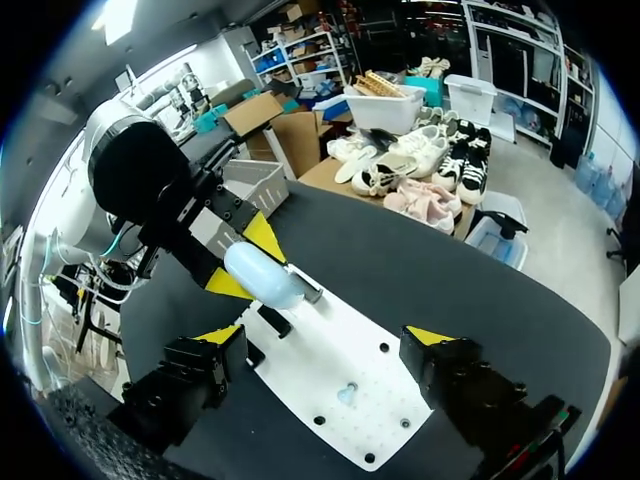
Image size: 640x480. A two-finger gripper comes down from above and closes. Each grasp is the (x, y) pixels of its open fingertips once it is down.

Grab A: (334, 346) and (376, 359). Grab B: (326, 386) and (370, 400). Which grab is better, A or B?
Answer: B

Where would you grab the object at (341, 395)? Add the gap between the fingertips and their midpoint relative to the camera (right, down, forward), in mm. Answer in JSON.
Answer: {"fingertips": [[334, 386], [363, 396]], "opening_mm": 36, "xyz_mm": [28, 161, 202]}

